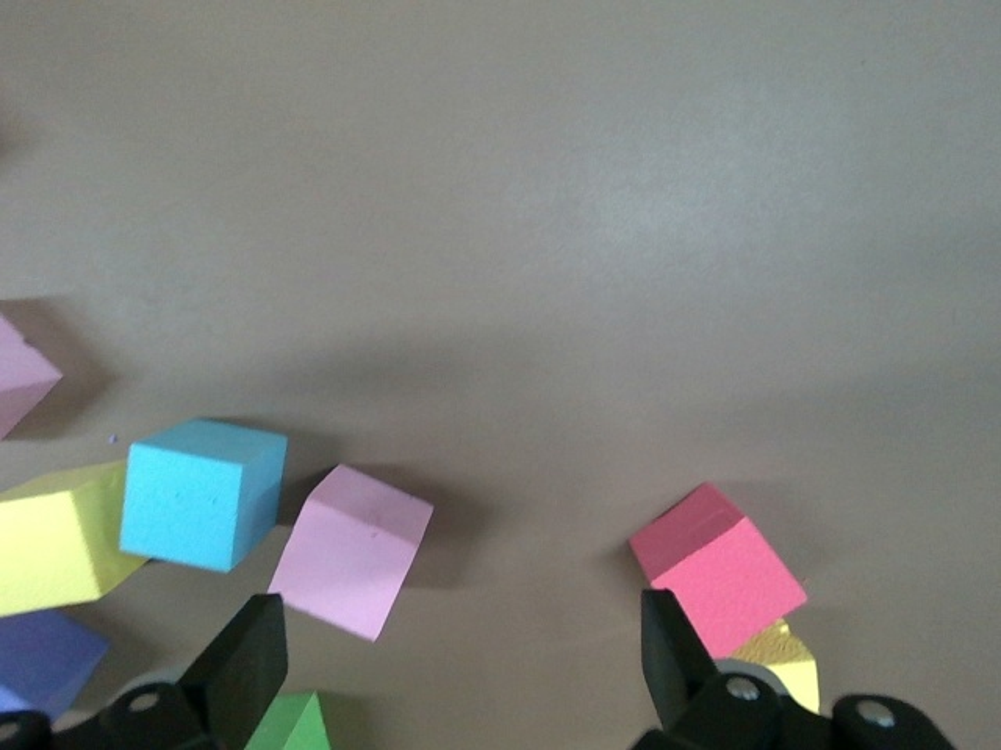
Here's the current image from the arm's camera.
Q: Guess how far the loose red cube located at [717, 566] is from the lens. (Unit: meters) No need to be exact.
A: 0.31m
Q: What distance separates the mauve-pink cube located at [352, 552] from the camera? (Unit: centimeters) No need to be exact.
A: 31cm
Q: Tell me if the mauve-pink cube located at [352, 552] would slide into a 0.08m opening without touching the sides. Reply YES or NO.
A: YES
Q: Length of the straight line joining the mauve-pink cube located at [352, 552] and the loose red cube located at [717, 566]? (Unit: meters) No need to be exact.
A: 0.19m
